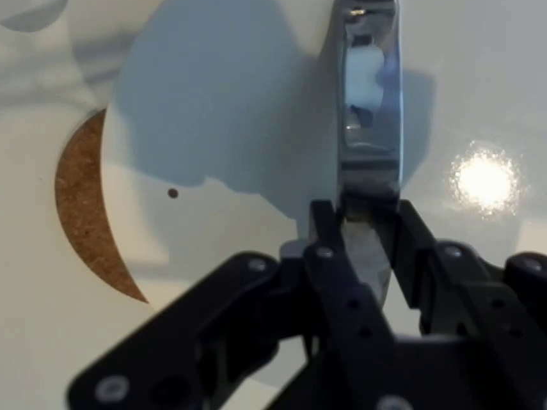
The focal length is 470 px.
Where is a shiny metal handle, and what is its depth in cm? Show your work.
Position in the image: (371, 105)
Edges: (338, 89), (401, 87)
Size in the image = sqrt((401 - 338)^2 + (89 - 87)^2) = 63 px
True size: about 2.0 cm
Depth = focal length * true size / size in the image = 470 * 2.0 / 63 = 14.9 cm
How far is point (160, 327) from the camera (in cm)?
9.7
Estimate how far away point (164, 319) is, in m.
0.099
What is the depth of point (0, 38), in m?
0.333
